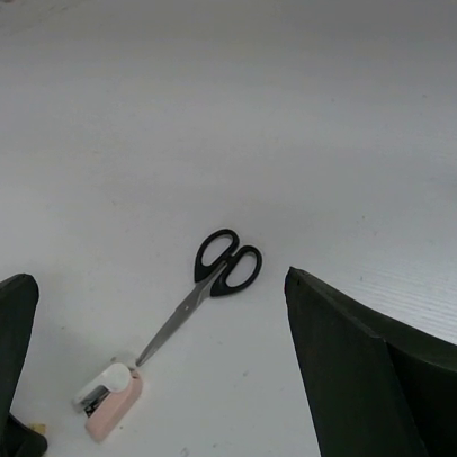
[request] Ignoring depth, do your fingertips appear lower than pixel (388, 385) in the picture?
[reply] no
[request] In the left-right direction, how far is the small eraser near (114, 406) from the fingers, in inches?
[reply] 1.9 inches left
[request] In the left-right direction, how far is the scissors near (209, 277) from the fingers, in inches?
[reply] 1.5 inches right
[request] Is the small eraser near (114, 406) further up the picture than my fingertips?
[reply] no
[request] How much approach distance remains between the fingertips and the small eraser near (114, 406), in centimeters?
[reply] 4.5 centimeters
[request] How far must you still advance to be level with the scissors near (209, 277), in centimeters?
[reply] 15.3 centimeters
